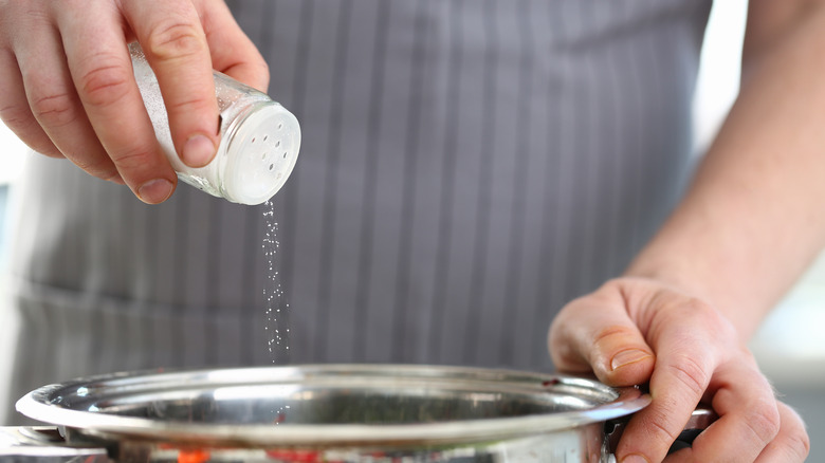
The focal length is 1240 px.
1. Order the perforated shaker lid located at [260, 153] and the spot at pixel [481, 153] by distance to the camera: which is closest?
The perforated shaker lid located at [260, 153].
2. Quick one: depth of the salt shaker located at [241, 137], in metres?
0.487 metres.
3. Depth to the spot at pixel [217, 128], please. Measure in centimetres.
47.9 centimetres.
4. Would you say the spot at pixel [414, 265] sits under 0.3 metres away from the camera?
No.
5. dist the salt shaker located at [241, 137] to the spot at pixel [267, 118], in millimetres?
14 millimetres.
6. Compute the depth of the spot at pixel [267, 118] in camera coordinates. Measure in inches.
19.5 inches.
